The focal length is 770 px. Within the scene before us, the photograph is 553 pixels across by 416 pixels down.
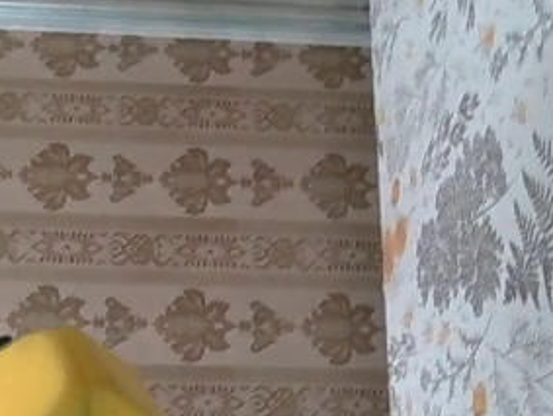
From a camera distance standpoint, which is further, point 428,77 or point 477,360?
point 428,77

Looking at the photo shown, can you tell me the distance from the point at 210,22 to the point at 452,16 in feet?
1.107

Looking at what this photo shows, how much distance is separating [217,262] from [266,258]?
47mm

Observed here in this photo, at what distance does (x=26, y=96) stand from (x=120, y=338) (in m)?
0.261

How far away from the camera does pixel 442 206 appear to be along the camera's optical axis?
51.1 cm

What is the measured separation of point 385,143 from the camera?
0.654m

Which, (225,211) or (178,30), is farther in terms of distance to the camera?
(178,30)

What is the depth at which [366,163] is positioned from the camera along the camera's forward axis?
77.3 cm

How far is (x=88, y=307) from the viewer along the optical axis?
2.266 ft

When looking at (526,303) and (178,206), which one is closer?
(526,303)

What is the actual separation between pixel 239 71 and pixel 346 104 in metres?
0.114

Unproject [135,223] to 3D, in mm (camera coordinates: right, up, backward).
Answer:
(-135, -15, -723)

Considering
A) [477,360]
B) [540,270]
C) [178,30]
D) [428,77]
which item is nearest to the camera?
[540,270]

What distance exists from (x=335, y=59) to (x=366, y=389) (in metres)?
0.338

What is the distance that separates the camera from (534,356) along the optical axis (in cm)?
37.3

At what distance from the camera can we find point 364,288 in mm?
730

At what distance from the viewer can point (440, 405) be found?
496 mm

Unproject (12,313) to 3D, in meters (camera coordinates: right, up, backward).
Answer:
(-0.242, -0.096, -0.679)

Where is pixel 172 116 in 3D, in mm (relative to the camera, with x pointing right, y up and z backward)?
(-104, 91, -764)

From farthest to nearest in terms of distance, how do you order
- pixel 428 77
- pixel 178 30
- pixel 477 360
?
1. pixel 178 30
2. pixel 428 77
3. pixel 477 360

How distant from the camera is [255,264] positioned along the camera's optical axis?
28.54 inches

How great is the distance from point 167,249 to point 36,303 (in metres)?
0.131

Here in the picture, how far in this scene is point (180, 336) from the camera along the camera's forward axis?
27.28 inches
